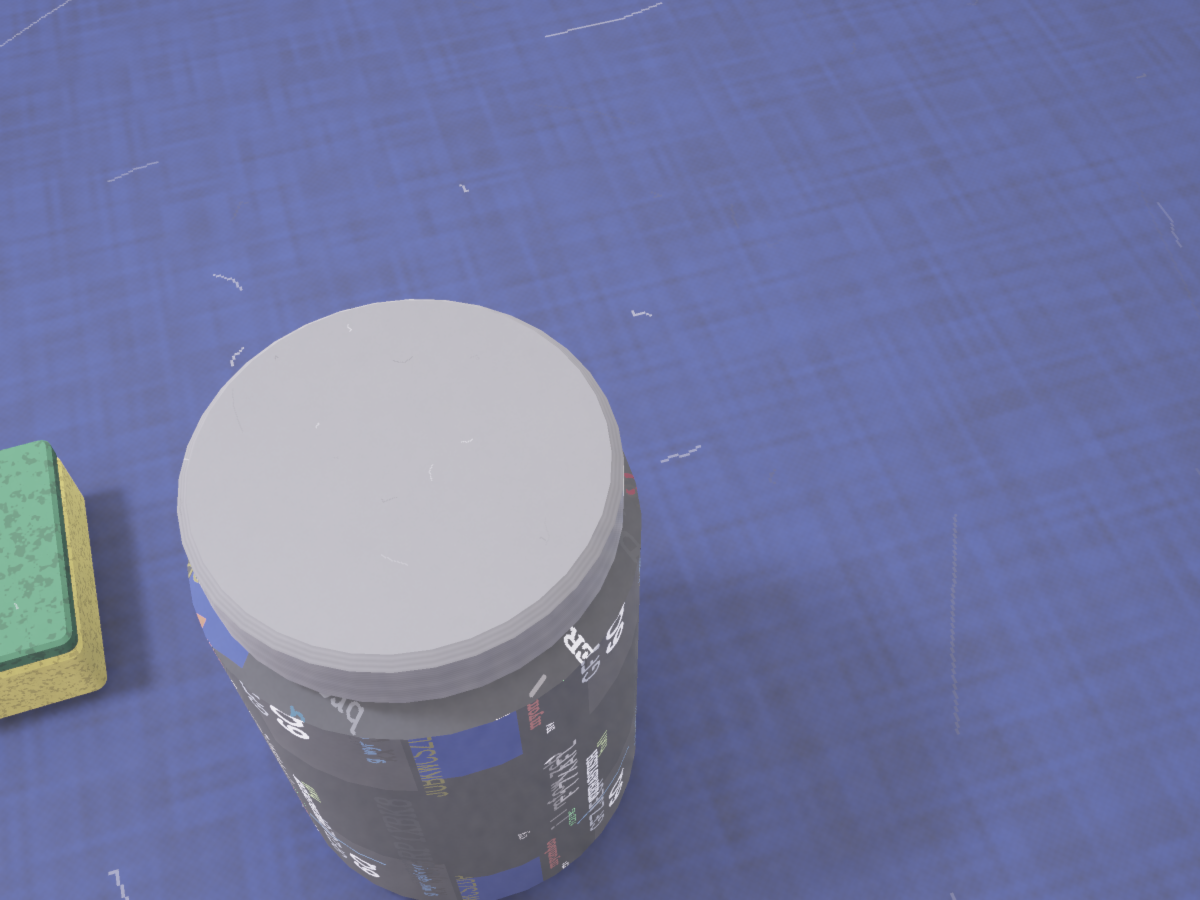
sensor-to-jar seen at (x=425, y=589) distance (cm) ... 20.0
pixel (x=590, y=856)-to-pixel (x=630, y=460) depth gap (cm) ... 6.0
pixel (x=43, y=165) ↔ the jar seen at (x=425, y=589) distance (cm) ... 29.1
